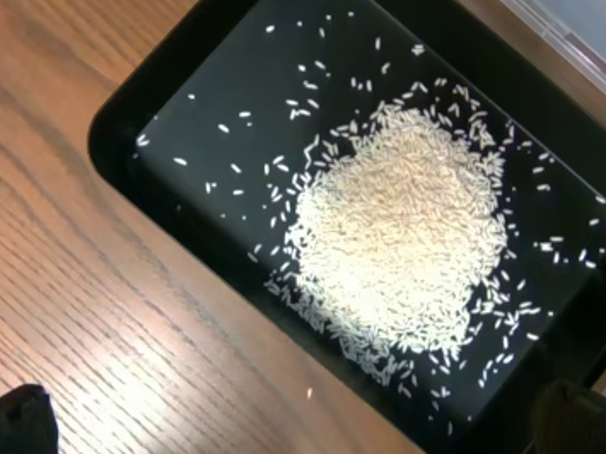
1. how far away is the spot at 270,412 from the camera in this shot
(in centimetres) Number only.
30.8
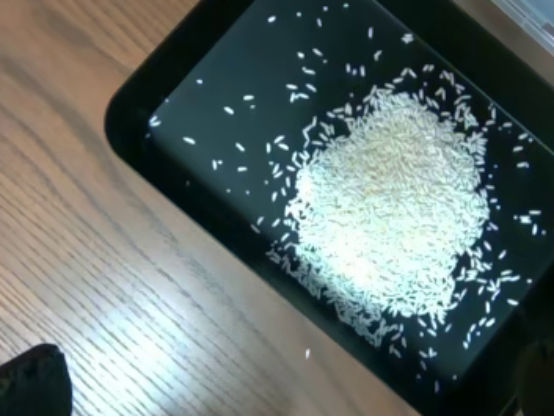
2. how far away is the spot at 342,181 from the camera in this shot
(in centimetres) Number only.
31.2
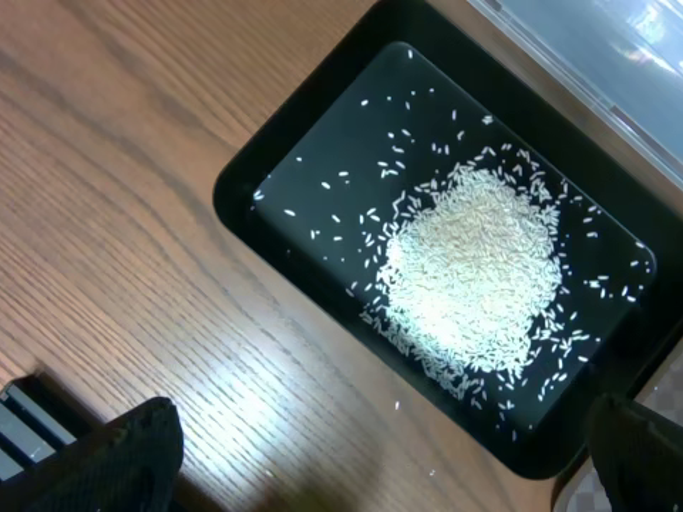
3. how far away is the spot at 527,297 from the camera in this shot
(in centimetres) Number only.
30.3
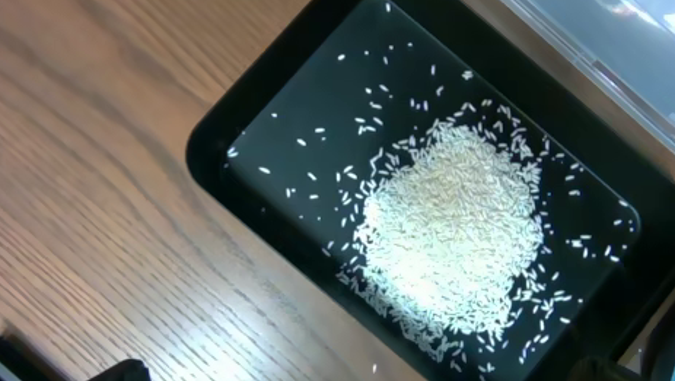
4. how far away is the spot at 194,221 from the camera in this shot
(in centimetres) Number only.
31.2
